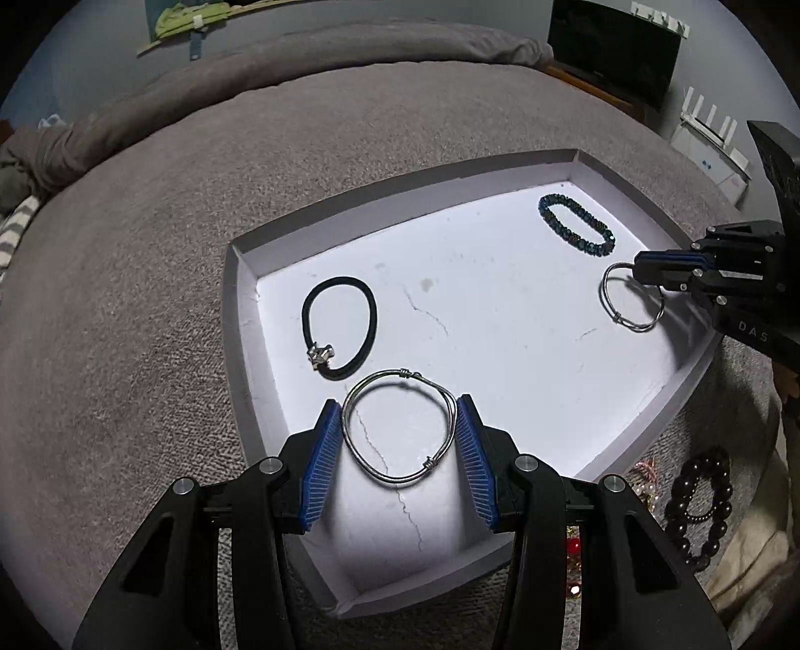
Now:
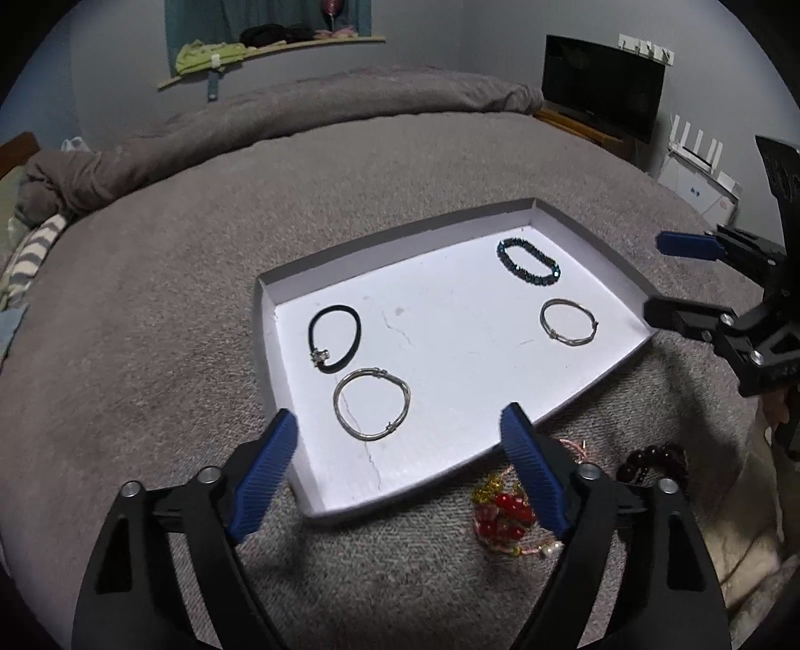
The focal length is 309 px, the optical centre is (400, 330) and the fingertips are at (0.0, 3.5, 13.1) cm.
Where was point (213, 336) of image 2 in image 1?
[177, 326]
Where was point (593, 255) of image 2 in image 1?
[644, 221]
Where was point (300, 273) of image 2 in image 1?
[288, 234]
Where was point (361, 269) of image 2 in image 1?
[369, 227]
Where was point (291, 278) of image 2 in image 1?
[277, 241]
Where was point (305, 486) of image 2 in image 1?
[319, 566]
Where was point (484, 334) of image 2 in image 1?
[540, 318]
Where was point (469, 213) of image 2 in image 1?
[499, 160]
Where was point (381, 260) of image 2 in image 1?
[395, 215]
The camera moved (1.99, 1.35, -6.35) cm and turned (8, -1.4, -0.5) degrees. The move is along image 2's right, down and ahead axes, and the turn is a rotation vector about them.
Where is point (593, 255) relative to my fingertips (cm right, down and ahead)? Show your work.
Match in image 1: (644, 221)
Lens distortion: too large to triangulate
Depth ~ 24.8 cm
Right of the camera ~ 18.6 cm
Down from the camera ~ -7.3 cm
From the fingertips = (right, down, depth) - fingertips = (18.6, -7.3, 24.8) - (0.0, 3.5, 13.1) = (18.6, -10.8, 11.7) cm
Would closing now pinch that exact spot? no
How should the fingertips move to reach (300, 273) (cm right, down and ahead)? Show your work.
Match in image 1: (288, 234)
Lens distortion: small
Corrected for the turn = (288, 234) rotated by (-8, 1.4, 0.5) degrees = (301, 279)
Shift in y = 279 - 273 = 6 px, too small to triangulate
Depth ~ 24.0 cm
Right of the camera ~ -8.1 cm
Down from the camera ~ -4.7 cm
From the fingertips = (right, down, depth) - fingertips = (-8.1, -4.7, 24.0) - (0.0, 3.5, 13.1) = (-8.1, -8.2, 10.9) cm
Would closing now pinch that exact spot? no
